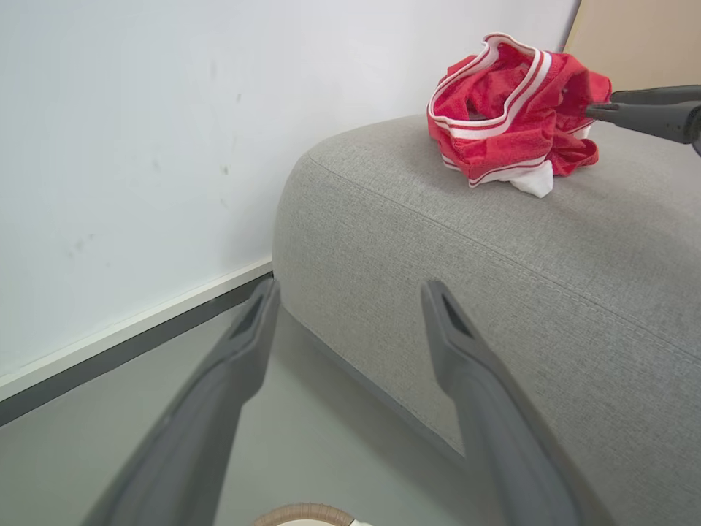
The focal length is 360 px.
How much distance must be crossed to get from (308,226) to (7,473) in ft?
1.497

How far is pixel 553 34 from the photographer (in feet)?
3.762

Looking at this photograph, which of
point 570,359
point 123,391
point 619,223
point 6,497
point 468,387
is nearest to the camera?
point 468,387

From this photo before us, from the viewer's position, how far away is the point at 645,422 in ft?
0.788

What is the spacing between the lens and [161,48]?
14.75 inches

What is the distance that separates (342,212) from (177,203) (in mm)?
243

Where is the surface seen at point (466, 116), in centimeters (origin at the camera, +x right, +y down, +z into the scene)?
(11.7, -14.7, 35.5)

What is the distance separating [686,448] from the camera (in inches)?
8.97

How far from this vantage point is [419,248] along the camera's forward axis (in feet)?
1.081

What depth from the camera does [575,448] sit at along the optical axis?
0.893 feet

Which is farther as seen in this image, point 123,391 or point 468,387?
point 123,391

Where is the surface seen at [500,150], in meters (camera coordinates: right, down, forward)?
(0.134, -0.100, 0.314)

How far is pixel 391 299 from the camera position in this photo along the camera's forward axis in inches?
13.90

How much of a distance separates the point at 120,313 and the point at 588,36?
147.9 cm

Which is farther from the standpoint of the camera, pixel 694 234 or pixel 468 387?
pixel 694 234

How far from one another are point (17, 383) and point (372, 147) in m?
0.509

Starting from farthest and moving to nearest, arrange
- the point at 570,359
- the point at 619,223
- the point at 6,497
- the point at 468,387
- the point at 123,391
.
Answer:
the point at 123,391 > the point at 6,497 > the point at 619,223 > the point at 570,359 > the point at 468,387

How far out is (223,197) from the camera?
20.29 inches

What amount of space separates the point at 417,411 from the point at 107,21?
509 mm

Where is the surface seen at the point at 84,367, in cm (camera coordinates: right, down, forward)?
(-36.4, 14.2, 46.1)

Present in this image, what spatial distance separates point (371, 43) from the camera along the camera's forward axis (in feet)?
1.943

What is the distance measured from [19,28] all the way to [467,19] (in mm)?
771

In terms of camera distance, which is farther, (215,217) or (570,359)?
(215,217)
